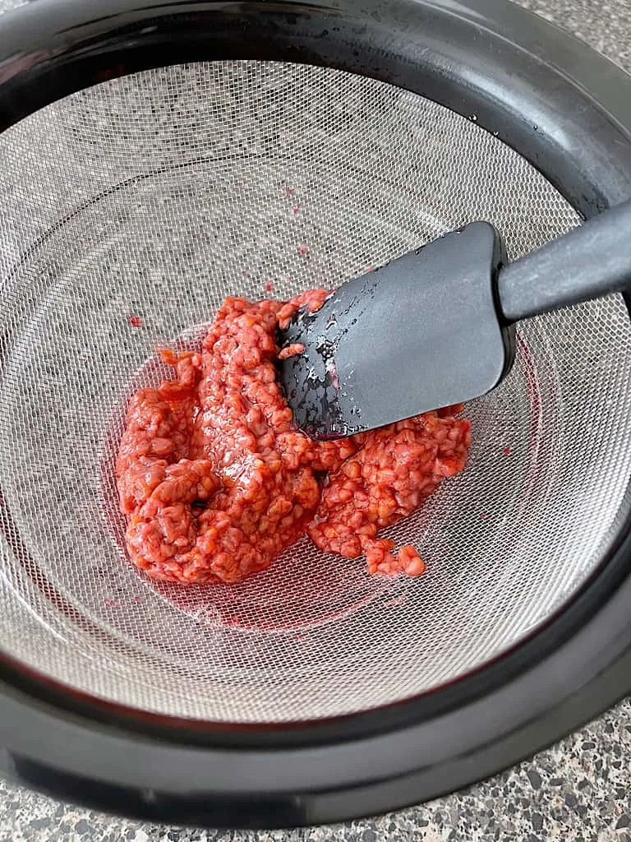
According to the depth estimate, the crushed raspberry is thirty-six centimetres from the camera.
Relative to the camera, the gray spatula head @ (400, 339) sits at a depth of thirty-three centimetres.
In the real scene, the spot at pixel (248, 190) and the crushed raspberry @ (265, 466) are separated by eleven centimetres, point to point.
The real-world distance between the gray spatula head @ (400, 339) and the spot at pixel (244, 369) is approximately seven centimetres.
